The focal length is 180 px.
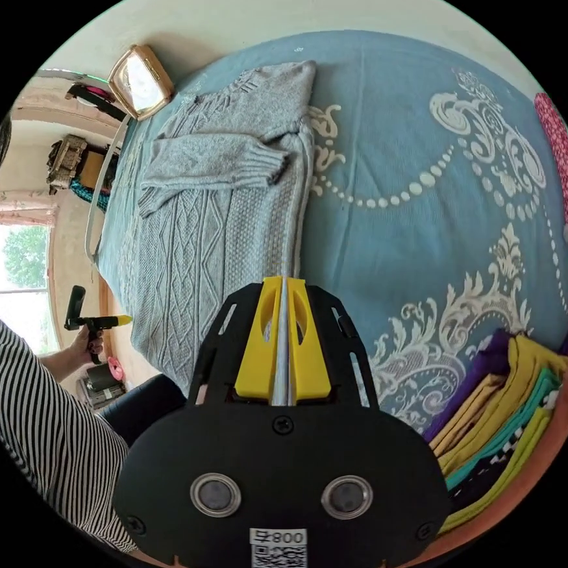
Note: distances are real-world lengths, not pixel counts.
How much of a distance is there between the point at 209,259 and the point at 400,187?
0.332 meters

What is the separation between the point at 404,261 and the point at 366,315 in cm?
8.7

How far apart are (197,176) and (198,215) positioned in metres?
0.085

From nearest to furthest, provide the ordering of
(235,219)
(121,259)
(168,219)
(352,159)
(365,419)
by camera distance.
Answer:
(365,419) < (352,159) < (235,219) < (168,219) < (121,259)

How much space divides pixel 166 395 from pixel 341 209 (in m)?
0.727

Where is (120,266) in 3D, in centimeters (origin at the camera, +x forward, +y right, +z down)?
(58.5, -69.6, -7.6)

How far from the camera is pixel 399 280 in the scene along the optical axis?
206mm

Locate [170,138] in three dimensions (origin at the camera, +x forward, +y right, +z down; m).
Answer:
(0.396, -0.358, -0.458)

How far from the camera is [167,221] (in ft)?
1.300

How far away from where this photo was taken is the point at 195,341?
1.143 ft

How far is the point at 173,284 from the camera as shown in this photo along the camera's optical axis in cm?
38.7

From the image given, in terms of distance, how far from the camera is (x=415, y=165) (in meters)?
0.184

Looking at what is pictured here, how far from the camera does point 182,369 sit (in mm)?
355

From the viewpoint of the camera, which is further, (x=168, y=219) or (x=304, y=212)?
(x=168, y=219)

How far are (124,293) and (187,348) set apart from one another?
1.546 ft

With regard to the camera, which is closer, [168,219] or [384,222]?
[384,222]

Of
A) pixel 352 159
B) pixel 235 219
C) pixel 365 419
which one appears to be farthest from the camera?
pixel 235 219

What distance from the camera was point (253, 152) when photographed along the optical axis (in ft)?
0.876

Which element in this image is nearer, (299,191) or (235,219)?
(299,191)

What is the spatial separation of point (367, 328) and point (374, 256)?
96 mm

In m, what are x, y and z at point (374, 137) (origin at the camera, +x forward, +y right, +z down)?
(0.204, 0.139, -0.223)

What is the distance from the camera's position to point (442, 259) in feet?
0.584

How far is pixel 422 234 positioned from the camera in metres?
0.189
